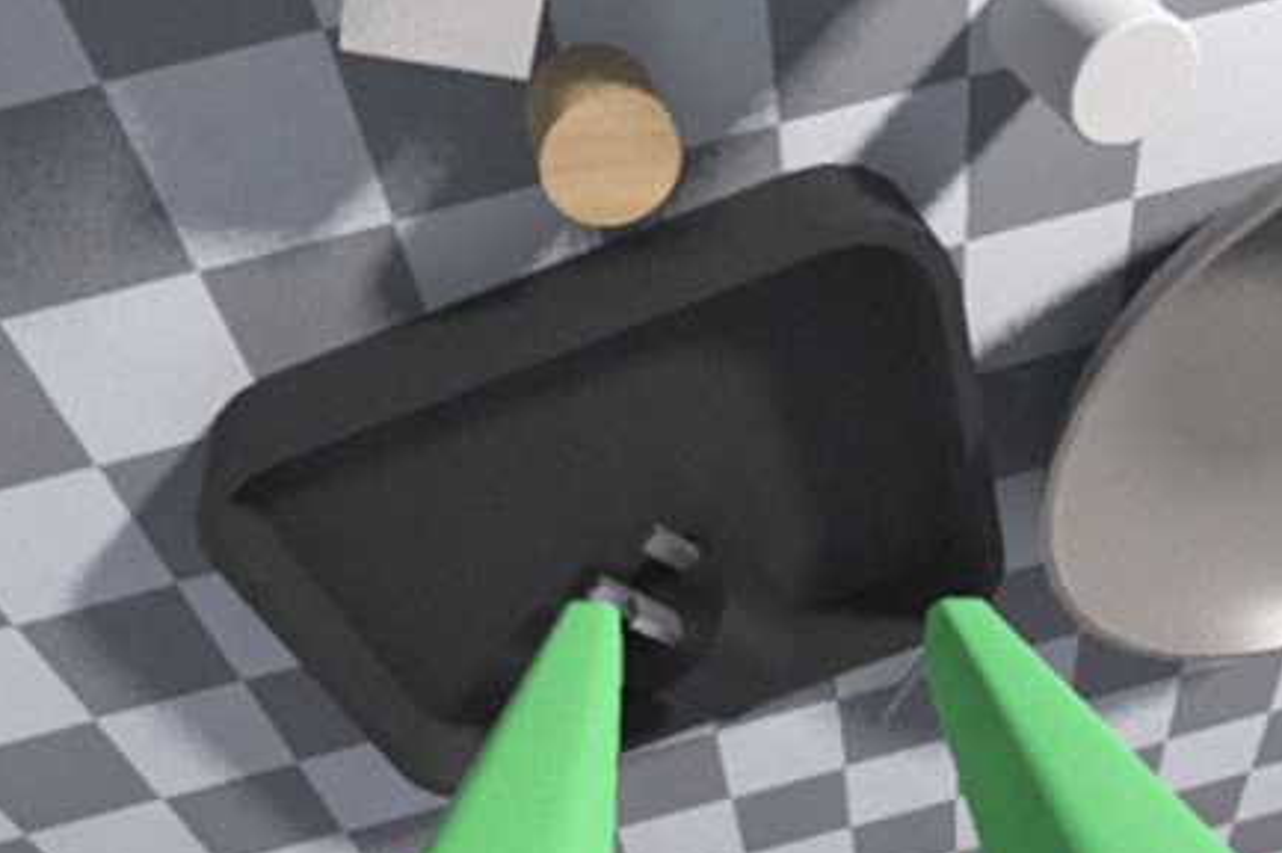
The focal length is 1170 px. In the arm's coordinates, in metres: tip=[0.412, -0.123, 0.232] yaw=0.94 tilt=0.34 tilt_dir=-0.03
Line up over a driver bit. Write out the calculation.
Driver bit: pixel (901, 688)
Where the gripper would land: (548, 6)
Gap right in the image ≈ 0.104 m
Gap up in the image ≈ -0.241 m
Image right, in the arm's axes = (cos(yaw), sin(yaw)) = (cos(0.94), sin(0.94)) = (0.590, 0.808)
Image up, in the arm's axes = (-sin(yaw), cos(yaw)) = (-0.808, 0.590)
Move = gap right × image right + gap up × image up = 0.104 × (0.590, 0.808) + (-0.241) × (-0.808, 0.590) = (0.256, -0.058) m
Target = tip + move = (0.412, -0.123) + (0.256, -0.058) = (0.668, -0.181) m
Distance to move = √(0.256² + (-0.058)²) = 0.262 m
Lined up before moving (within 0.02 m)? 0.262 ≥ 0.02, so no
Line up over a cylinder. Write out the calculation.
Cylinder: pixel (602, 134)
Where the gripper would land: (548, 6)
Gap right in the image ≈ 0.006 m
Gap up in the image ≈ -0.017 m
Image right, in the arm's axes = (cos(yaw), sin(yaw)) = (cos(0.94), sin(0.94)) = (0.590, 0.808)
Image up, in the arm's axes = (-sin(yaw), cos(yaw)) = (-0.808, 0.590)
Move = gap right × image right + gap up × image up = 0.006 × (0.590, 0.808) + (-0.017) × (-0.808, 0.590) = (0.017, -0.005) m
Target = tip + move = (0.412, -0.123) + (0.017, -0.005) = (0.429, -0.128) m
Distance to move = √(0.017² + (-0.005)²) = 0.018 m
Lined up before moving (within 0.02 m)? 0.018 < 0.02, so yes
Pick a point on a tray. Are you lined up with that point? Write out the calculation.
Tray: pixel (608, 445)
Where the gripper would land: (548, 6)
Gap right in the image ≈ 0.007 m
Gap up in the image ≈ -0.114 m
Image right, in the arm's axes = (cos(yaw), sin(yaw)) = (cos(0.94), sin(0.94)) = (0.590, 0.808)
Image up, in the arm's axes = (-sin(yaw), cos(yaw)) = (-0.808, 0.590)
Move = gap right × image right + gap up × image up = 0.007 × (0.590, 0.808) + (-0.114) × (-0.808, 0.590) = (0.096, -0.062) m
Target = tip + move = (0.412, -0.123) + (0.096, -0.062) = (0.508, -0.185) m
Distance to move = √(0.096² + (-0.062)²) = 0.114 m
Lined up (within 0.02 m)? 0.114 ≥ 0.02, so no
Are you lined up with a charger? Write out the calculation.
Charger: pixel (700, 626)
Where the gripper would land: (548, 6)
Gap right in the image ≈ 0.025 m
Gap up in the image ≈ -0.149 m
Image right, in the arm's axes = (cos(yaw), sin(yaw)) = (cos(0.94), sin(0.94)) = (0.590, 0.808)
Image up, in the arm's axes = (-sin(yaw), cos(yaw)) = (-0.808, 0.590)
Move = gap right × image right + gap up × image up = 0.025 × (0.590, 0.808) + (-0.149) × (-0.808, 0.590) = (0.135, -0.068) m
Target = tip + move = (0.412, -0.123) + (0.135, -0.068) = (0.547, -0.191) m
Distance to move = √(0.135² + (-0.068)²) = 0.151 m
Lined up (within 0.02 m)? 0.151 ≥ 0.02, so no
